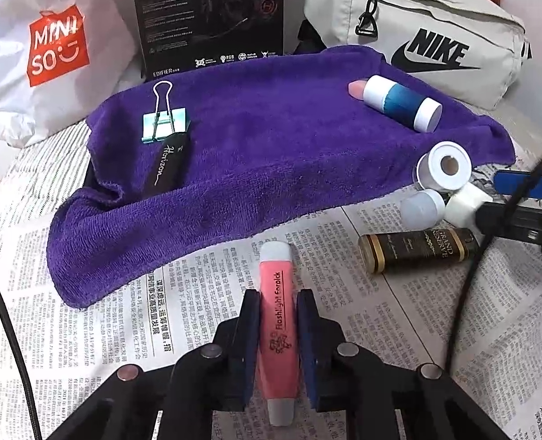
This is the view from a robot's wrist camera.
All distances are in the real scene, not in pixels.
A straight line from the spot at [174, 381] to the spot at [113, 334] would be 8 centimeters long.
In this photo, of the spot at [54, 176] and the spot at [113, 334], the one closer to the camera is the spot at [113, 334].
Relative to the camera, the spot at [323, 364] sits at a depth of 7 centimeters.
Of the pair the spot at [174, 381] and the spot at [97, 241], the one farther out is the spot at [97, 241].
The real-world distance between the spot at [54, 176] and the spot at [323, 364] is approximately 29 centimeters.
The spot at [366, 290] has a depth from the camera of 13 centimeters.
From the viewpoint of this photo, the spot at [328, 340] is 8 centimeters away.
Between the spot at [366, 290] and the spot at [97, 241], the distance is 14 centimeters.
